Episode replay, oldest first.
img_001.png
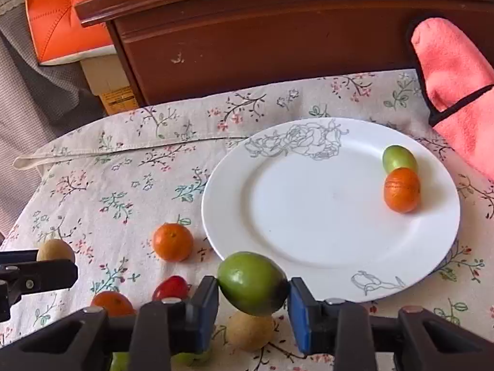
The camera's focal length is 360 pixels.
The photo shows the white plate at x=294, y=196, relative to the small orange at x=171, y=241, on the right.
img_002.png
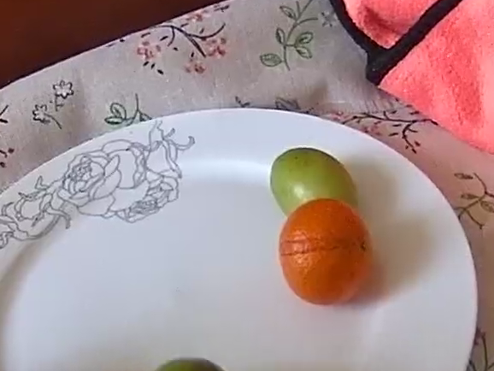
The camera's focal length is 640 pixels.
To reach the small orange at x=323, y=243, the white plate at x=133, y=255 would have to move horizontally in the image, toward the right.
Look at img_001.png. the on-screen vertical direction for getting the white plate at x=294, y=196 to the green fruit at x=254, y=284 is down
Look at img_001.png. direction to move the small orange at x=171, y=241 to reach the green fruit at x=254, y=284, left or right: right
